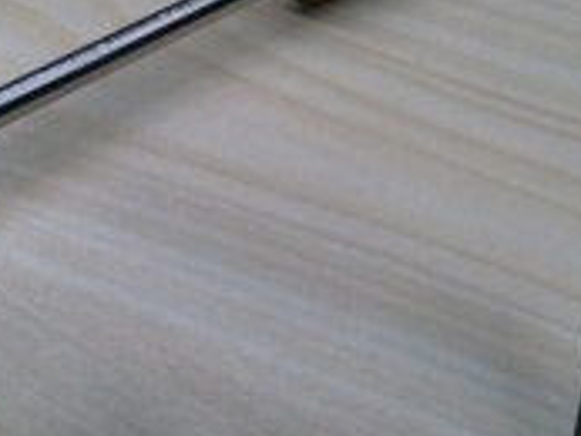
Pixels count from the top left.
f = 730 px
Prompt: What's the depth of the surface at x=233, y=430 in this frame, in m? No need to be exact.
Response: It's about 0.12 m away.

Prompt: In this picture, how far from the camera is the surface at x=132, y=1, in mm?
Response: Depth: 172 mm.

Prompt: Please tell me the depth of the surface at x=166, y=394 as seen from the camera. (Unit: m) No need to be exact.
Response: Around 0.12 m.

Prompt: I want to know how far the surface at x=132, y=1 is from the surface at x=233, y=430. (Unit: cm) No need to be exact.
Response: It's about 11 cm.

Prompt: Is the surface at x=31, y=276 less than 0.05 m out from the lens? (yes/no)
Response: No.

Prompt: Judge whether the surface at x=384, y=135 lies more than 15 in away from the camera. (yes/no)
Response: No.

